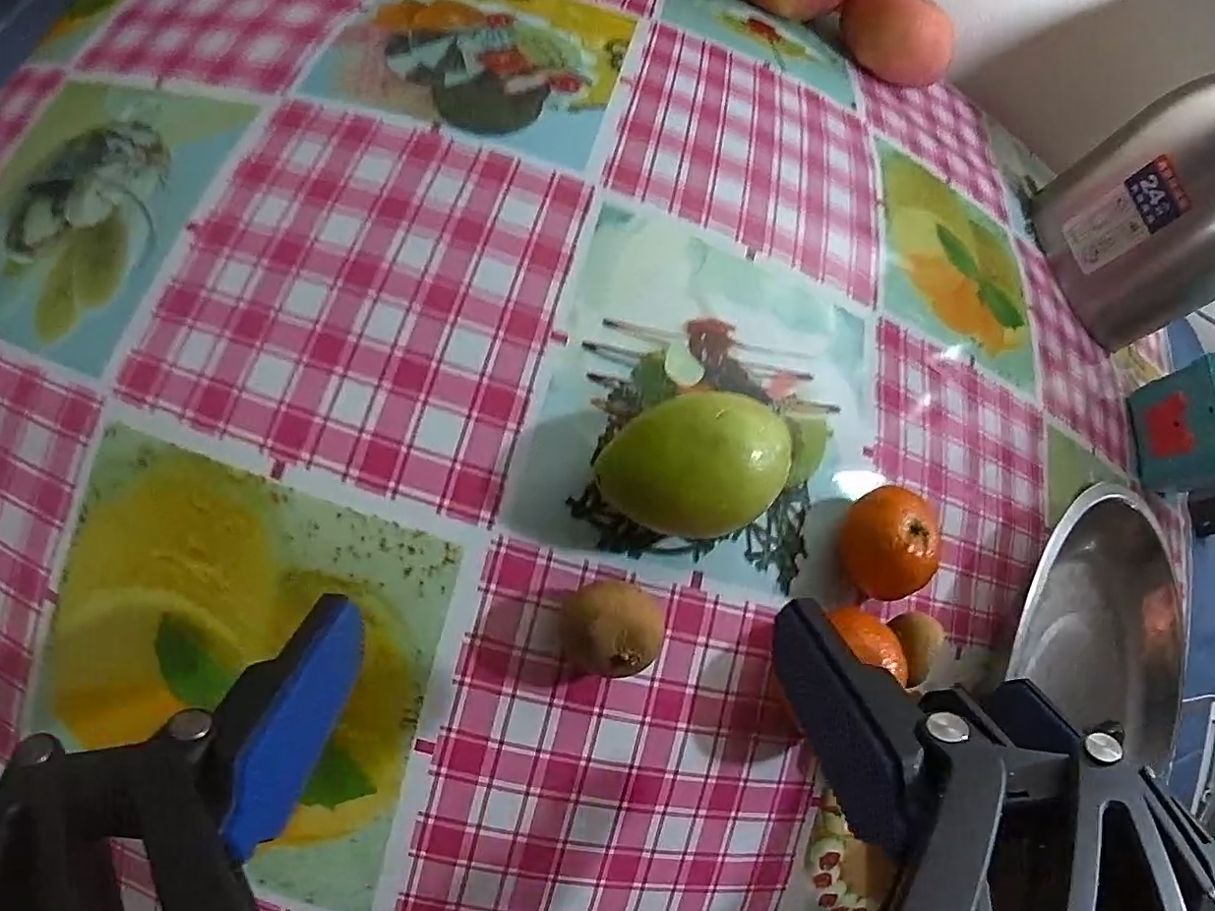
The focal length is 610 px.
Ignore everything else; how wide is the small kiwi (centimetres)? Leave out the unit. 2.7
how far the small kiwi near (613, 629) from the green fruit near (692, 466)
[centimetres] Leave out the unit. 4.5
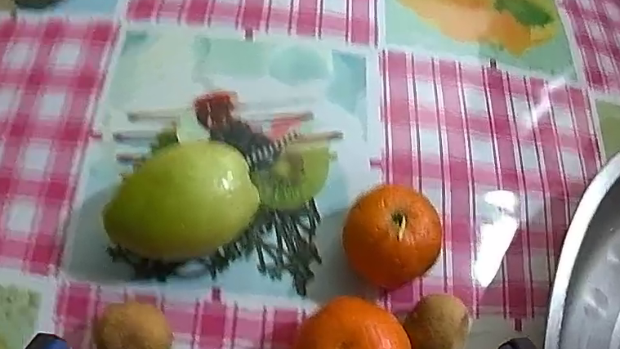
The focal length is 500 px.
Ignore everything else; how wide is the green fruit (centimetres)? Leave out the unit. 5.2
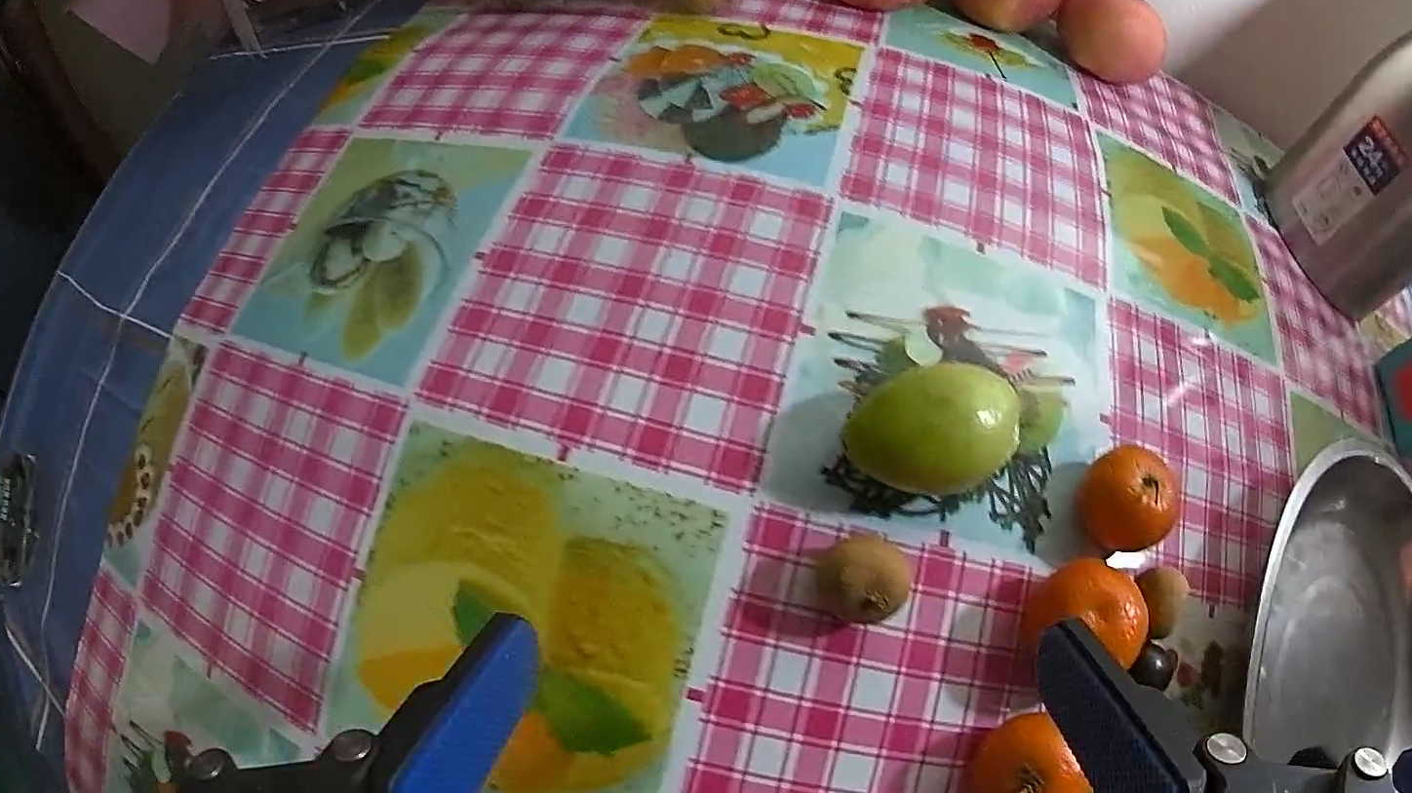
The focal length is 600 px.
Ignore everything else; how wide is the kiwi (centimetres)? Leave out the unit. 2.7
